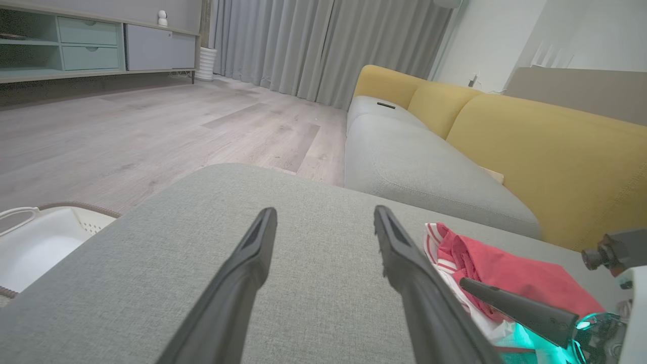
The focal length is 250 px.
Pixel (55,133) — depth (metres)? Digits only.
1.086
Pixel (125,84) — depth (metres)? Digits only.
2.024
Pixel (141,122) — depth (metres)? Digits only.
1.432
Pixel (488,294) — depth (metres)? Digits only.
0.209
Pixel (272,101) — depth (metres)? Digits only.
2.867
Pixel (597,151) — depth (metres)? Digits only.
0.665
